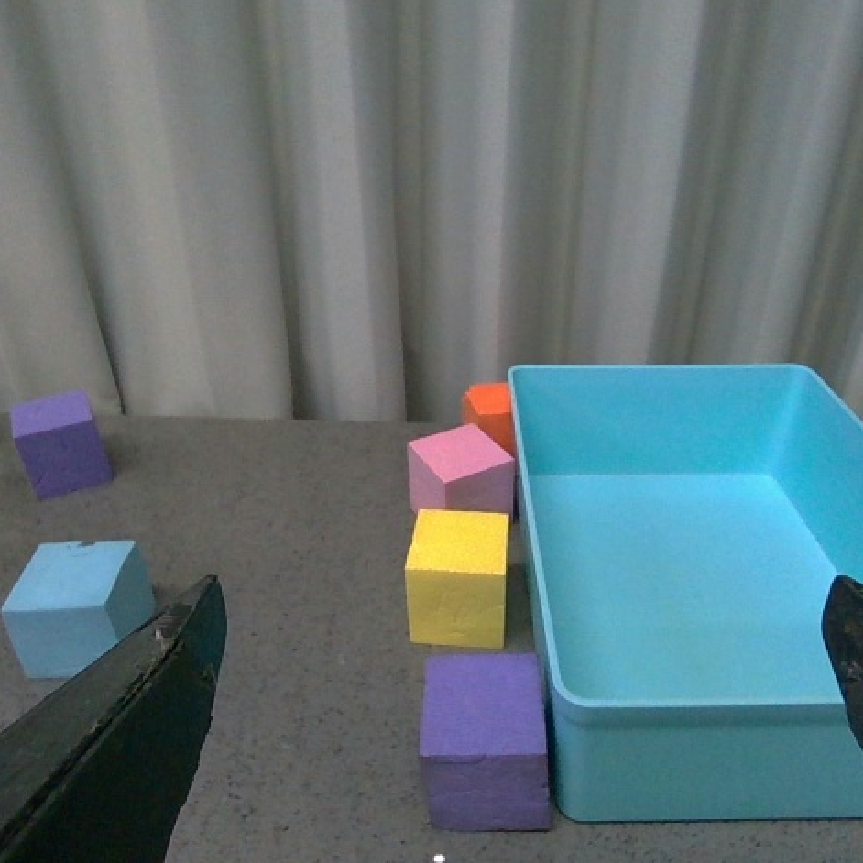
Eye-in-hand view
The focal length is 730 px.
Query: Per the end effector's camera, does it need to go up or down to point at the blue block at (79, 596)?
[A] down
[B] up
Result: A
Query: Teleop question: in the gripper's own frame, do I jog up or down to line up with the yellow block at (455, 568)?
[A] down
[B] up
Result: A
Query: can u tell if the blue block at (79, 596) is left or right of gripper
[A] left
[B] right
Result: A
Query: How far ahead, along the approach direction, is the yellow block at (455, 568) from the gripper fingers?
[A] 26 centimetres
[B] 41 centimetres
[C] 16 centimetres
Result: A
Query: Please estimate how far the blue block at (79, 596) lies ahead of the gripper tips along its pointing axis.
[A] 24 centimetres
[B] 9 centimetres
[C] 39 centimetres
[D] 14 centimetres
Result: A
